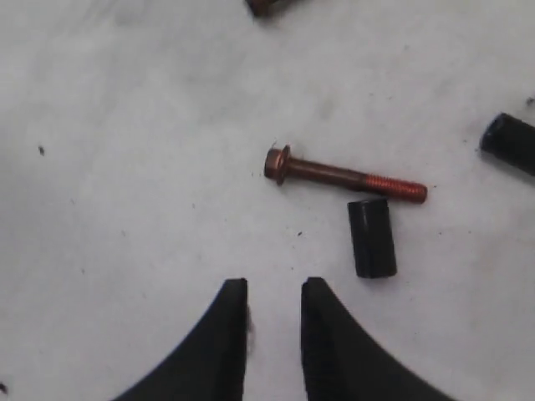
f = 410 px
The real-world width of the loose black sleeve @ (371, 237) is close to 0.018 meters.
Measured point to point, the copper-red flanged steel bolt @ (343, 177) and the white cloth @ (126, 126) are 0.118 meters apart.
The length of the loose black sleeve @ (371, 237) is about 0.034 meters.
